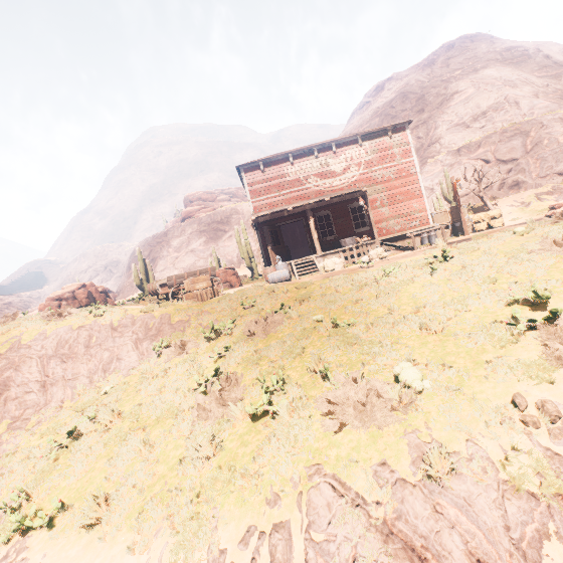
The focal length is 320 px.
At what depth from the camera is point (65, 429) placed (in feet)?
27.3

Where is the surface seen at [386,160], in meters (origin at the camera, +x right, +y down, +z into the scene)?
(6.10, -7.11, 18.85)

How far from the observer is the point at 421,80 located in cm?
5150

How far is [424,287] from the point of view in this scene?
929 centimetres

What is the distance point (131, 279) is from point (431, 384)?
6066 cm

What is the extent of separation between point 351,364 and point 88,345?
983cm

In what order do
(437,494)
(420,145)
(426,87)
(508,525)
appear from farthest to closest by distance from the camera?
(426,87) → (420,145) → (437,494) → (508,525)

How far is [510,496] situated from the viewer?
3.91 metres

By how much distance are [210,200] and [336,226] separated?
47.5 meters

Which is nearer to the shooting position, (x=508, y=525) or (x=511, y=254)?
(x=508, y=525)

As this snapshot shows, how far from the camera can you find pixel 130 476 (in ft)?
19.9

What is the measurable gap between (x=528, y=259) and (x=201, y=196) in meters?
59.2

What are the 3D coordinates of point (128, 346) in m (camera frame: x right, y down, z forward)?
(-5.73, 2.40, 11.80)

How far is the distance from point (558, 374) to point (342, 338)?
3.96 metres

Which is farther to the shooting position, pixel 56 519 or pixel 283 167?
pixel 283 167

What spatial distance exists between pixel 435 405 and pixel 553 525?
66.8 inches

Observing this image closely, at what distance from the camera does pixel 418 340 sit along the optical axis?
704 centimetres

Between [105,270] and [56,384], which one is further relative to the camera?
[105,270]

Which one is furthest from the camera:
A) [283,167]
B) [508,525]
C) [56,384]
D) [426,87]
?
[426,87]

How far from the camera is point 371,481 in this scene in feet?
14.3

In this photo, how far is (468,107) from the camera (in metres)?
41.1

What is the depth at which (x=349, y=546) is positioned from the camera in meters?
3.93

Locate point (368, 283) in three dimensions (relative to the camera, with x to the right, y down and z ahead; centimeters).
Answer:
(294, 3, 1117)
